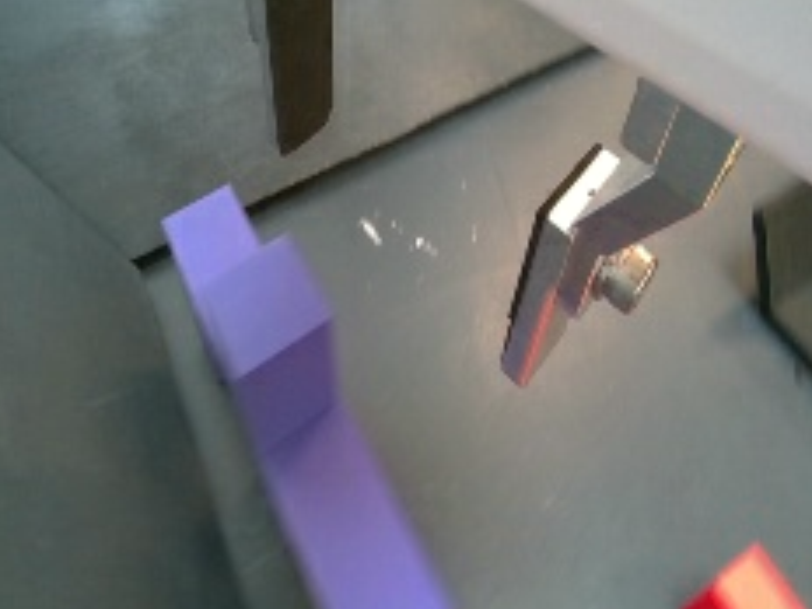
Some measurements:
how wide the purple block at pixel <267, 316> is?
0.032 m
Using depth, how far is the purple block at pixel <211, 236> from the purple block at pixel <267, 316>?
0.072 m
